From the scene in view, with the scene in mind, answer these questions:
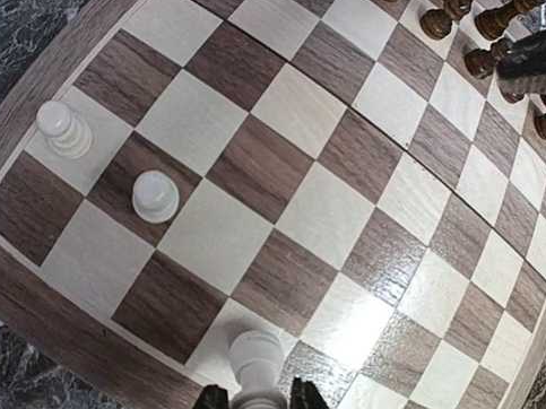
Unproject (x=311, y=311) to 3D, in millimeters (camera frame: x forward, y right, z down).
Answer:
(140, 14, 40)

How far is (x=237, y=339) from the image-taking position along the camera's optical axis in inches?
5.12

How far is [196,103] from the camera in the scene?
0.449 feet

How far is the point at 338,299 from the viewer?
143mm

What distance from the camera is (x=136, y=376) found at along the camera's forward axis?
0.121 meters

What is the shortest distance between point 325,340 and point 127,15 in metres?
0.148

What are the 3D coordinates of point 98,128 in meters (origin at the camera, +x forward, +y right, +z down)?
(0.127, -0.062, -0.027)

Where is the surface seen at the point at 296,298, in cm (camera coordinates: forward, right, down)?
(13.9, 0.9, 3.4)

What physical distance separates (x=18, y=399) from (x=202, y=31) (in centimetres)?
17.4

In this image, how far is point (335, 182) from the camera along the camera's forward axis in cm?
14.8

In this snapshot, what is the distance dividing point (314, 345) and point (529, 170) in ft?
0.489

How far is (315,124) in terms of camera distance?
0.486 feet

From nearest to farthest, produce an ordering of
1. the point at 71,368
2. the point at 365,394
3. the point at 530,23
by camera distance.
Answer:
the point at 71,368, the point at 365,394, the point at 530,23

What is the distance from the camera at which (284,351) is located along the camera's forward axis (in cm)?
13.6

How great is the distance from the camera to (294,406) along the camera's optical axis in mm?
79

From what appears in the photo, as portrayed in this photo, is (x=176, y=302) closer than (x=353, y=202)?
Yes

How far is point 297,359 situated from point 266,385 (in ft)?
0.131

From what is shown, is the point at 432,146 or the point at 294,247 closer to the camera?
the point at 294,247

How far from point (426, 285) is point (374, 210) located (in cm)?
4.1

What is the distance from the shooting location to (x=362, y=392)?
0.142 m

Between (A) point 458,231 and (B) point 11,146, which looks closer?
(B) point 11,146

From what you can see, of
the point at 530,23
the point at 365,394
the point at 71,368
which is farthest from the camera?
the point at 530,23

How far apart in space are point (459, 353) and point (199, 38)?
176 mm
